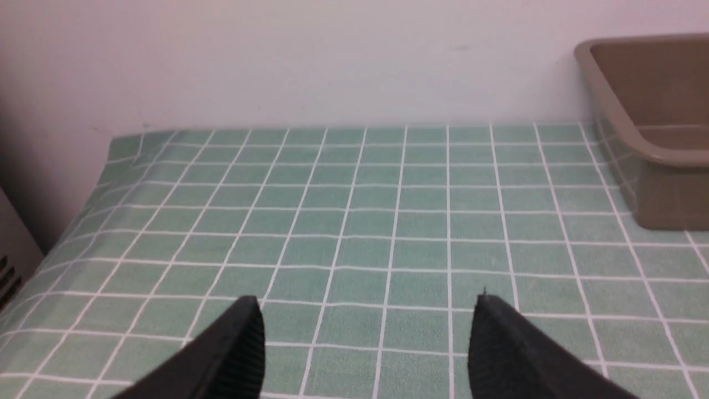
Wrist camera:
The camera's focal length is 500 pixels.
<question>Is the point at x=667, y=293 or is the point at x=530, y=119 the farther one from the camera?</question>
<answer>point at x=530, y=119</answer>
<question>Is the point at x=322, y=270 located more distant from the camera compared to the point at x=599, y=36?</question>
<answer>nope</answer>
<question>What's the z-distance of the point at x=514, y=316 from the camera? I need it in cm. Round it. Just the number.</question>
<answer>10</answer>
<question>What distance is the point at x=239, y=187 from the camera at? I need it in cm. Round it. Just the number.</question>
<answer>51</answer>
